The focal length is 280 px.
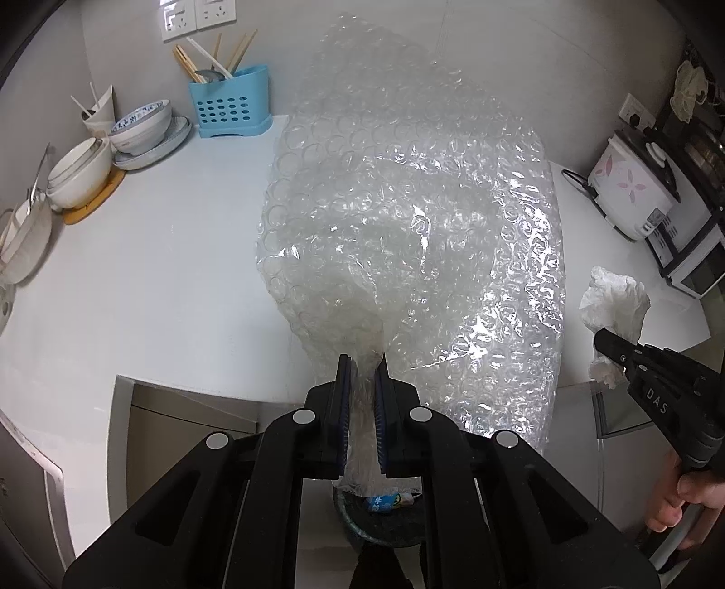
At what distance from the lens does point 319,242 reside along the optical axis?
0.14m

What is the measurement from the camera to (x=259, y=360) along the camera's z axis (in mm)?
237

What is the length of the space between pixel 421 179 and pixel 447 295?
2.64 inches

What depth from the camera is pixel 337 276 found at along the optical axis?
13.0 centimetres

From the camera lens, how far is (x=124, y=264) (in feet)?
0.88

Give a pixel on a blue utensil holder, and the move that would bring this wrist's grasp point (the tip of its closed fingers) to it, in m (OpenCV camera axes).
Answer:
[231, 102], offset (-0.226, -0.378, 0.233)

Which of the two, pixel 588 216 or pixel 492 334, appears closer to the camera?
pixel 492 334

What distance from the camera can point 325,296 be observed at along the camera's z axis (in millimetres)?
128

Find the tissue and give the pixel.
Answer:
(616, 304)

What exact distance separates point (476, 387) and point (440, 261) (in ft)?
0.21

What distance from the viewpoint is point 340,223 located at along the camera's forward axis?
0.14 meters

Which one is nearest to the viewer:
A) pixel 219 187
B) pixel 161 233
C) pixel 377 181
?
pixel 377 181

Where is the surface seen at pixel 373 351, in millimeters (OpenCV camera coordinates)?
(6, 23, 119)

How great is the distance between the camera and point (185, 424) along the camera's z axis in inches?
15.13

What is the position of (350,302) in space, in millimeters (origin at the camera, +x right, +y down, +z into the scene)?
(-4, 2, 127)

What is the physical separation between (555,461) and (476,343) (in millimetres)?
1301

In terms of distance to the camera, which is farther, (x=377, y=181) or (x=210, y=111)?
(x=210, y=111)

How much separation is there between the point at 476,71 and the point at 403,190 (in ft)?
1.61

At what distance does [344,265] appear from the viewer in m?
0.13
